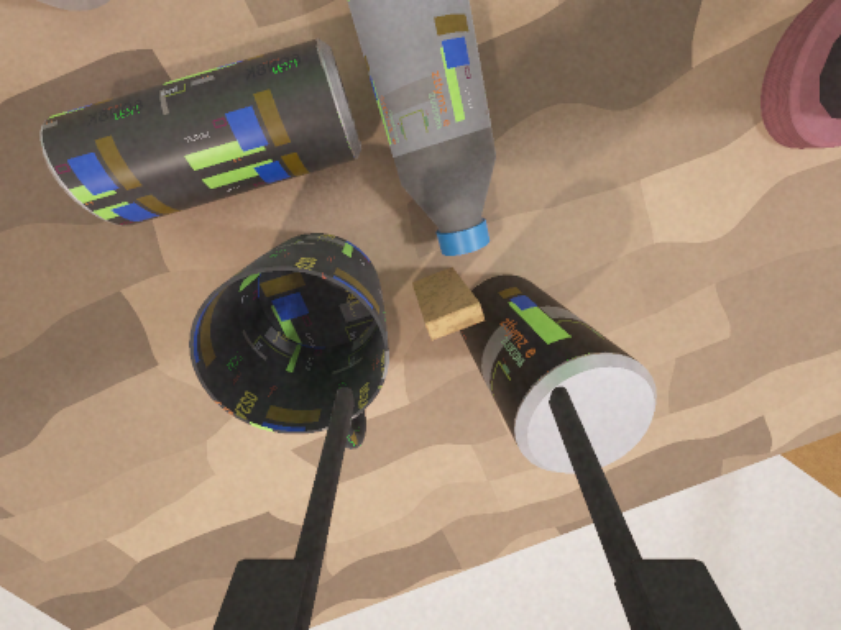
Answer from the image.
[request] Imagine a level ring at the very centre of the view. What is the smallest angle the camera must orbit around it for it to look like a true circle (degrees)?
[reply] 24°
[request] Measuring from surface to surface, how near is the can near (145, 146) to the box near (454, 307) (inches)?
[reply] 3 inches
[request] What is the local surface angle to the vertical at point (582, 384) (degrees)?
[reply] 90°
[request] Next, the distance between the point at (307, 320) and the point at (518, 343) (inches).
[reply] 6 inches
